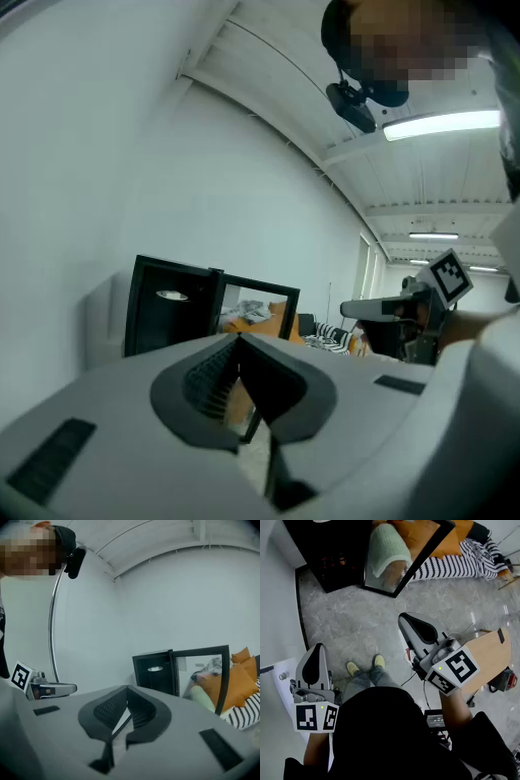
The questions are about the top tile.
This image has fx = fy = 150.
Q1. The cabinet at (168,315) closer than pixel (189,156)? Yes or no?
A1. yes

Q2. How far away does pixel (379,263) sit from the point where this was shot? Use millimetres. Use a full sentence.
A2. The camera sees pixel (379,263) at a depth of 4691 millimetres.

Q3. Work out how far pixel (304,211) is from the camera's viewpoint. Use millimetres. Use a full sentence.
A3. Looking through the camera, pixel (304,211) is about 1894 millimetres away.

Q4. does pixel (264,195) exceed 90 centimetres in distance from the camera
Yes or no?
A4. yes

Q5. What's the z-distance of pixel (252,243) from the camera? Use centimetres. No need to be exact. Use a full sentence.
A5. In camera coordinates, pixel (252,243) has a depth of 142 centimetres.

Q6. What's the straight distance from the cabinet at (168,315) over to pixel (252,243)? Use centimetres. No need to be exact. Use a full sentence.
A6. The direct distance between the cabinet at (168,315) and pixel (252,243) works out to 93 centimetres.

